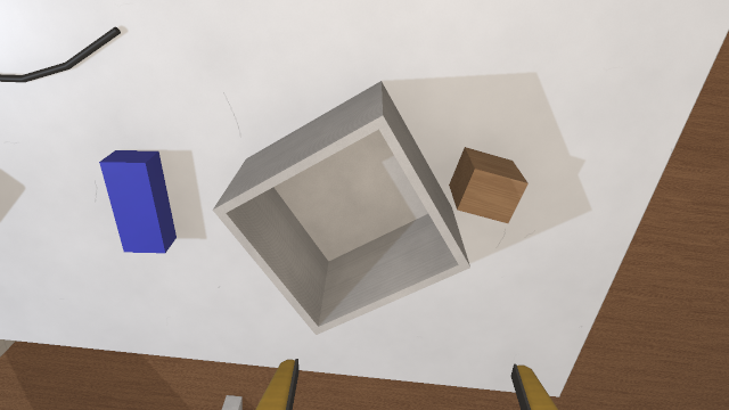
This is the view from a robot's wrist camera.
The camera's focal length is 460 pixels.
(1) Is the bin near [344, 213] less than 50 cm from where the fingers end?
Solution: Yes
(2) How far apart sideways are the gripper tips and the block near [486, 186], and in what direction?
Solution: 6.9 cm to the right
(3) how much further does the gripper need to advance to be level with the block near [139, 201]
Solution: 21.3 cm
(4) Distance, please: fingertips to the surface at [440, 314].
Solution: 31.2 cm
(5) Determine the displacement, expressed in the gripper frame, that brings the fingertips to the surface at [427, 55].
Solution: 2.7 cm to the right / 3.0 cm up / 24.3 cm forward
(6) Determine if the end effector, advanced 47 cm along its pointing direction, would still be short of the block near [486, 186].
Solution: No
(7) Measure the gap from the fingertips to the surface at [228, 354].
Solution: 37.7 cm
(8) Lateral offset, tool tip to the block near [139, 201]?
Solution: 18.9 cm to the left
